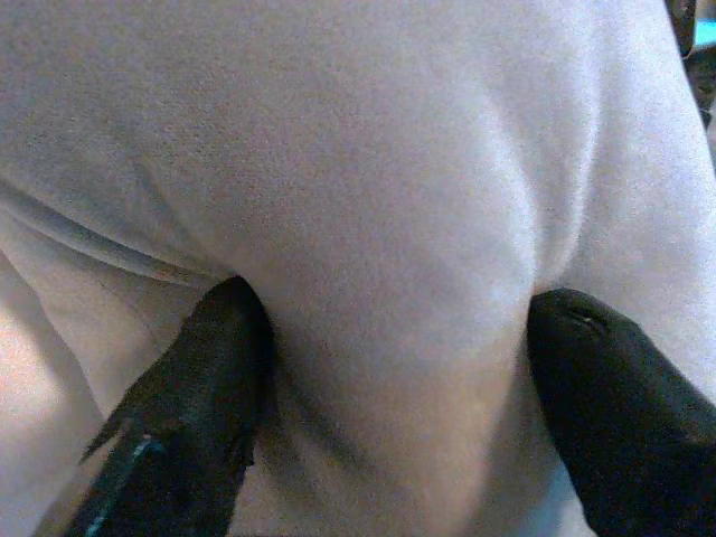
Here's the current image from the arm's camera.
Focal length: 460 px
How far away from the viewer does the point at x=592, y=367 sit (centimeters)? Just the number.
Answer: 7
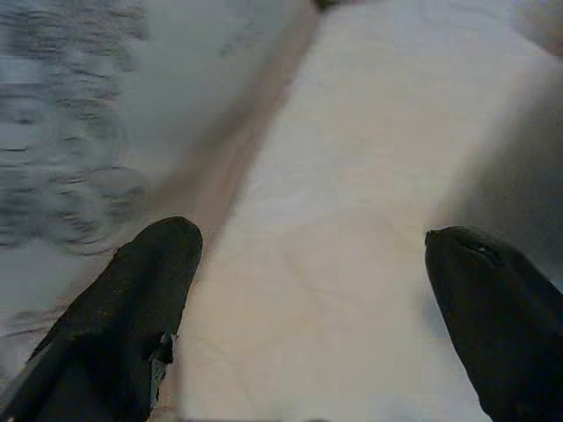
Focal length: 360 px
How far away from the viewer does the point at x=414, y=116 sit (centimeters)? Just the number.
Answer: 49
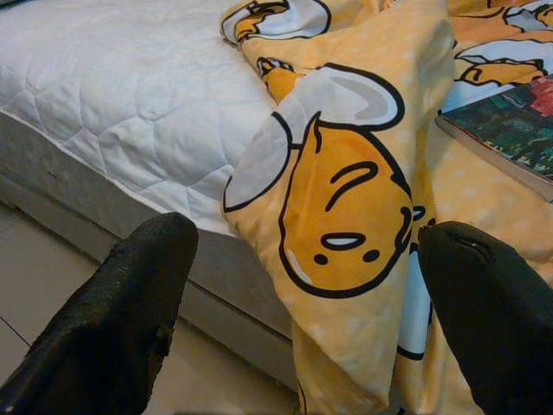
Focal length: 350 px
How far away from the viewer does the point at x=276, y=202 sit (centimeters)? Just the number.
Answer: 32
